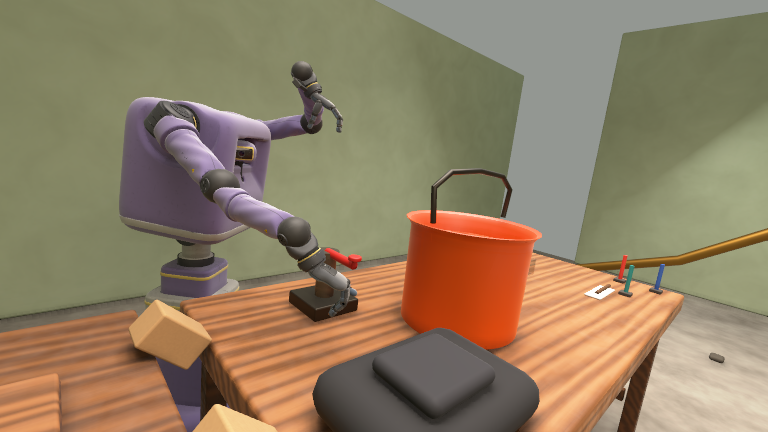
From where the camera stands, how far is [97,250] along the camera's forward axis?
7.462ft

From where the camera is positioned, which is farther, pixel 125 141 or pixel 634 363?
pixel 125 141

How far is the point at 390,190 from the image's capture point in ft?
12.918

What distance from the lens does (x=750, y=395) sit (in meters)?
2.138

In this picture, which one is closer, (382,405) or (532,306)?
(382,405)

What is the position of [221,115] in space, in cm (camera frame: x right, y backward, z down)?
(-51.2, -111.1, -31.7)

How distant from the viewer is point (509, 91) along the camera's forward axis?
516.5 centimetres

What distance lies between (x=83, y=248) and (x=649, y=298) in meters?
3.101

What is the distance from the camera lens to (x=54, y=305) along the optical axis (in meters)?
2.185

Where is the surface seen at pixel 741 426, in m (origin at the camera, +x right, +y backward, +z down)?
(1.869, -1.842, 1.101)

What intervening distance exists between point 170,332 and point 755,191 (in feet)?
16.885

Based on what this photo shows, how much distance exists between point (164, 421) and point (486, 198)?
516.1cm

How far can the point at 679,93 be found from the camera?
4.012 metres

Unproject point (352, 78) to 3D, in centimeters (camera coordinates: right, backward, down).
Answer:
(-29.6, -330.9, -129.1)

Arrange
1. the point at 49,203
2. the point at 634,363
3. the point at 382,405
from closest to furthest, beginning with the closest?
the point at 382,405
the point at 634,363
the point at 49,203

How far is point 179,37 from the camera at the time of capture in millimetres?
2340

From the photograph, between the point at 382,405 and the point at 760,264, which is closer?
the point at 382,405

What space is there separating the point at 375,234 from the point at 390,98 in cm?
146.0

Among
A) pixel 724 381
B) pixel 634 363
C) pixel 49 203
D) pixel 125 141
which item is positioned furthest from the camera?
pixel 724 381

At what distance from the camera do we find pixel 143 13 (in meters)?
2.191

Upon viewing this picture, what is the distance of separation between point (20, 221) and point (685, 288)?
233.82 inches

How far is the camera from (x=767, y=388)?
223.8 cm

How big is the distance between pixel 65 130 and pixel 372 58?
8.008ft
